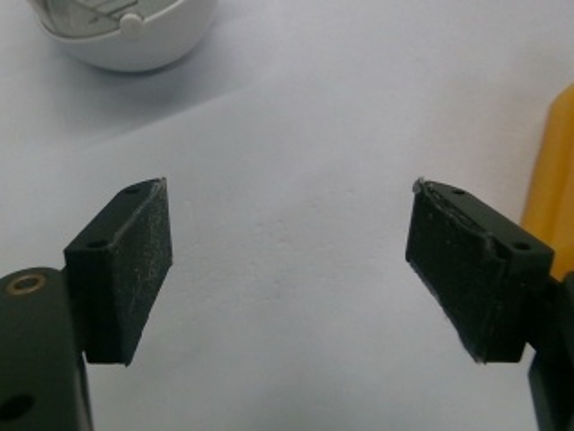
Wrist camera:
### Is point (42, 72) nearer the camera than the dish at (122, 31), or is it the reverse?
dish at (122, 31)

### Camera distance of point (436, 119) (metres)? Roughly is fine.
0.21

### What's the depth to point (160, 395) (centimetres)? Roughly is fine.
14

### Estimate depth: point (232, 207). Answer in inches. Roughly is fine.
7

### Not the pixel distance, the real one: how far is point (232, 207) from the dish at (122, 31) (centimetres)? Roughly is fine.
8

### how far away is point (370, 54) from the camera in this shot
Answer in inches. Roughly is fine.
9

